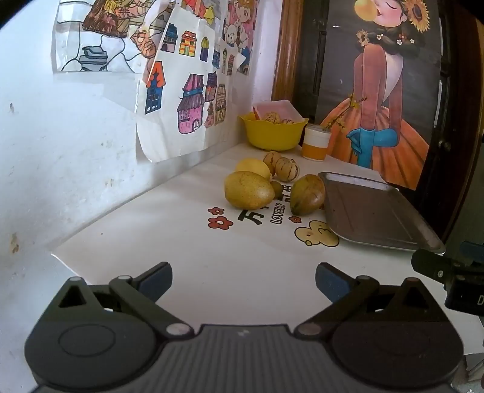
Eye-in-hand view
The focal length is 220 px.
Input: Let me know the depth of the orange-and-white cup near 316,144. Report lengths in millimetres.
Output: 615 mm.
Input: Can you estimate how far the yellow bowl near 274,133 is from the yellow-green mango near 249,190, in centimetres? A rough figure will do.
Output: 38 cm.
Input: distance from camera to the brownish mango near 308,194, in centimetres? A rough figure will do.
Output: 30 cm.
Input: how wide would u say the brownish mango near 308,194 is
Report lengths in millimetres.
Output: 51 mm.
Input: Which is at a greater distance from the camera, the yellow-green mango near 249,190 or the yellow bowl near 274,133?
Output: The yellow bowl.
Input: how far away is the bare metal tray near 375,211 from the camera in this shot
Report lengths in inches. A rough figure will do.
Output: 14 in.
